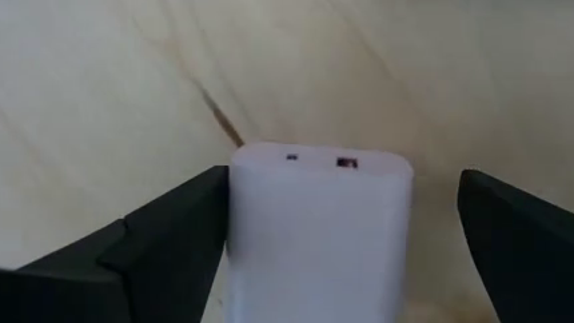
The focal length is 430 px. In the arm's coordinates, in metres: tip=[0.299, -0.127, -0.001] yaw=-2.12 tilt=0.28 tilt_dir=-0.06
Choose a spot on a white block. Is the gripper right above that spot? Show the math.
White block: pixel (319, 234)
Going straight down, the gripper lands at: (342, 186)
Gap right in the picture ≈ -0.004 m
Gap up in the picture ≈ -0.006 m
Picture right, in the arm's axes = (cos(yaw), sin(yaw)) = (cos(-2.12), sin(-2.12)) = (-0.522, -0.853)
Picture up, in the arm's axes = (-sin(yaw), cos(yaw)) = (0.853, -0.522)
Move = gap right × picture right + gap up × picture up = -0.004 × (-0.522, -0.853) + (-0.006) × (0.853, -0.522) = (-0.003, 0.007) m
Target = tip + move = (0.299, -0.127) + (-0.003, 0.007) = (0.296, -0.120) m
Distance to move = √((-0.003)² + 0.007²) = 0.008 m
Lined up (within 0.02 m)? 0.008 < 0.02, so yes
